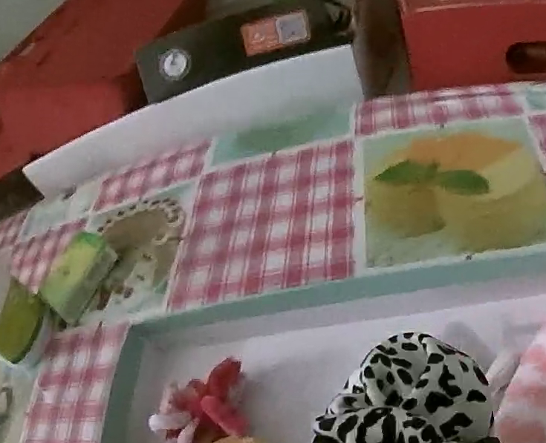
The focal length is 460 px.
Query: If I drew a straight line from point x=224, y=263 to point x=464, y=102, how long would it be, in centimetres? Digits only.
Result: 20
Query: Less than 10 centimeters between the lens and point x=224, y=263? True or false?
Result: false
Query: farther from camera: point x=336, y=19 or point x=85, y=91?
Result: point x=85, y=91
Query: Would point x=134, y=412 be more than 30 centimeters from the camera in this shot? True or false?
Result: false
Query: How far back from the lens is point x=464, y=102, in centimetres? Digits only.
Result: 31
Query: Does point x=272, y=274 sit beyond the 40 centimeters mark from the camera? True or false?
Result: false
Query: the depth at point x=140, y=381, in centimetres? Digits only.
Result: 23
